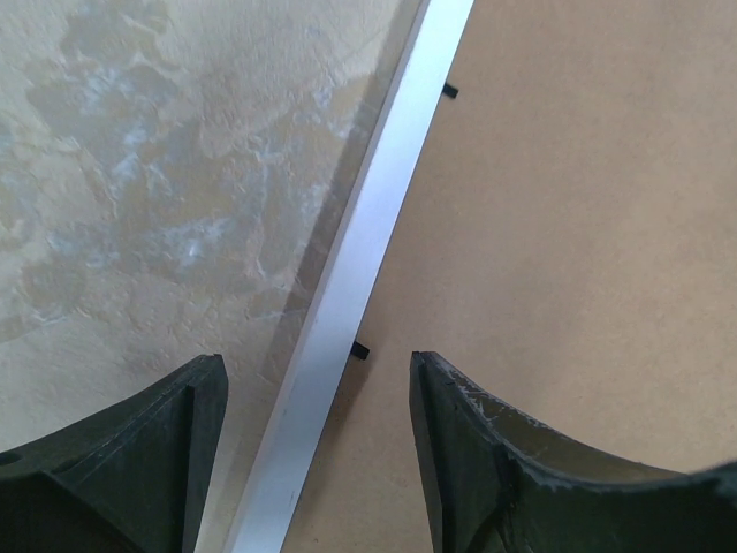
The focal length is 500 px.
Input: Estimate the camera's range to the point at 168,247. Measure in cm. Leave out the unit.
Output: 16
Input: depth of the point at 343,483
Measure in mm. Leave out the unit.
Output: 167
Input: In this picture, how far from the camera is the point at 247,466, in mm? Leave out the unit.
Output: 162
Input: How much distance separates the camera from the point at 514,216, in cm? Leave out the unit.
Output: 19
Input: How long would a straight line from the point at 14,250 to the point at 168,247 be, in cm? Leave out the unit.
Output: 4
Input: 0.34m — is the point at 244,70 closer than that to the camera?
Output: yes
